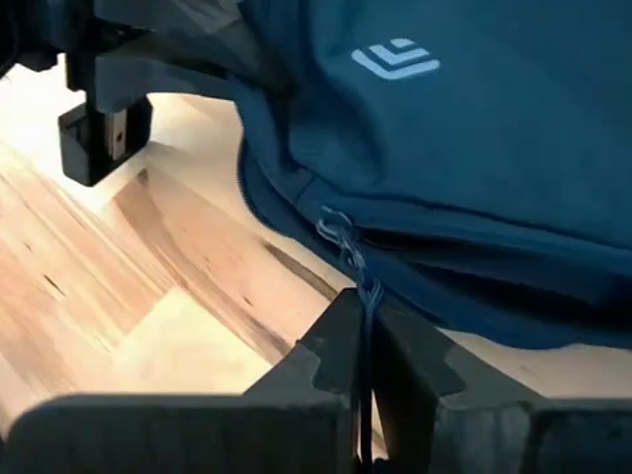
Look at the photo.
Can you estimate how far point (248, 286) is from point (67, 321) (centimeters)?
approx. 9.2 cm
What's the z-distance of point (231, 156) from the camera (centimeters)?
approx. 24.5 cm
Estimate, in the real 3D scene, the distance from point (619, 406) to point (141, 306). (in centimeters)
approx. 20.6 cm
Is point (619, 406) more remote from the camera than point (20, 169)? (Y/N)
N
What is the depth value of point (67, 321) (centimeters)?
approx. 21.2 cm
Depth estimate for point (141, 306), please. (in centimeters)
approx. 20.9 cm
From the camera, how far is point (248, 286) (centimeters)?
approx. 20.3 cm
